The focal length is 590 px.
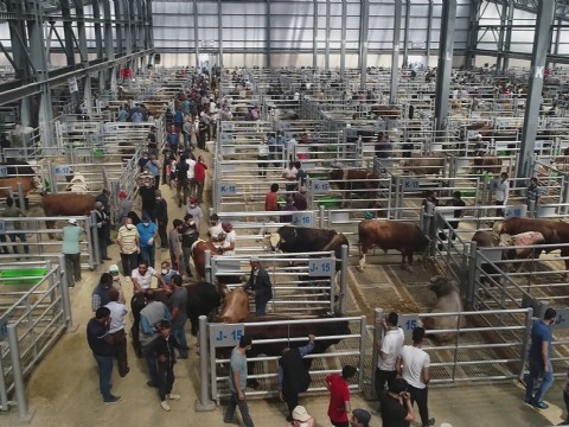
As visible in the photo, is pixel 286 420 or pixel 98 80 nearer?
pixel 286 420

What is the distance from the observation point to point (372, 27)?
56.0m

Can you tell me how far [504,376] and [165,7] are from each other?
2083 inches

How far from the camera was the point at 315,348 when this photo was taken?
8.40 meters

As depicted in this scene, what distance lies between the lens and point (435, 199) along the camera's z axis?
44.9ft

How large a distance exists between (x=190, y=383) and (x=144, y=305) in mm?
1316

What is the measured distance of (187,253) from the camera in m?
11.8

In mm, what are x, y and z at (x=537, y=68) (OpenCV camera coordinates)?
(6619, -3798, 15544)

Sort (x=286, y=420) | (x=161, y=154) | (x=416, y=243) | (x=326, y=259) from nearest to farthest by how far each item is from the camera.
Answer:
(x=286, y=420) < (x=326, y=259) < (x=416, y=243) < (x=161, y=154)

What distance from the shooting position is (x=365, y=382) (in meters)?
8.28

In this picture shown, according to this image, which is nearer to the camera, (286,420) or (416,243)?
(286,420)

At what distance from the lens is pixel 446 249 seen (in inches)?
485

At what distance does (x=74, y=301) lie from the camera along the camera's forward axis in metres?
11.0

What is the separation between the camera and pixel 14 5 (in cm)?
2064

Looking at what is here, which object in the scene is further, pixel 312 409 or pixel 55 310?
pixel 55 310

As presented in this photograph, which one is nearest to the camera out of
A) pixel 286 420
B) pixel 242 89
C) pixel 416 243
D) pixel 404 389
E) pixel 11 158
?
pixel 404 389

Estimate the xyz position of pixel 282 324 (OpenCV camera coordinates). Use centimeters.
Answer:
(-3, 153, 816)

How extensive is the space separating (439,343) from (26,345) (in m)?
6.55

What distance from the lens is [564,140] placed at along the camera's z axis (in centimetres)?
2063

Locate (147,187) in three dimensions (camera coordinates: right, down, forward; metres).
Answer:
(-3.06, -0.57, 13.20)

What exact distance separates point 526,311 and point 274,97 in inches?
977

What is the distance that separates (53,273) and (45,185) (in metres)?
8.24

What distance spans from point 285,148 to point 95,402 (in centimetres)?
1108
